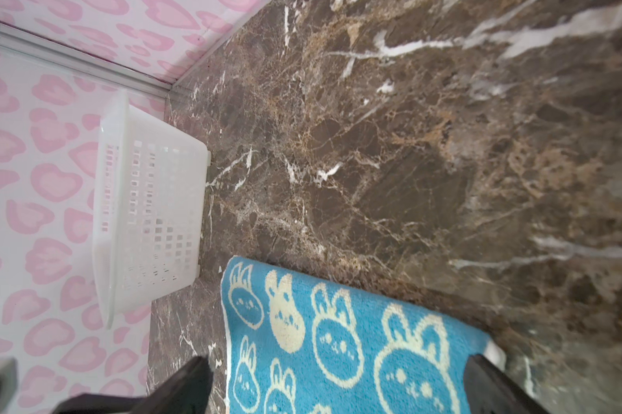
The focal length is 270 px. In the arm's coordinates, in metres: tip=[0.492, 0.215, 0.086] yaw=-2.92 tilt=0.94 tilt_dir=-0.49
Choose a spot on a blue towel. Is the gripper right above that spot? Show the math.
Blue towel: at (347, 363)
Spot straight below the gripper: (420, 329)
Gap right in the image ~ -0.056 m
Gap up in the image ~ -0.033 m
Image right, in the arm's axes = (cos(yaw), sin(yaw)) = (cos(-2.92), sin(-2.92)) = (-0.976, -0.220)
Image up, in the arm's axes = (-sin(yaw), cos(yaw)) = (0.220, -0.976)
Move = gap right * image right + gap up * image up = -0.056 * (-0.976, -0.220) + (-0.033) * (0.220, -0.976) = (0.047, 0.045) m
Target = tip + move = (0.492, 0.215) + (0.047, 0.045) = (0.539, 0.260) m
Distance to move = sqrt(0.047**2 + 0.045**2) = 0.065 m
Lined up (within 0.02 m)? 0.065 >= 0.02, so no
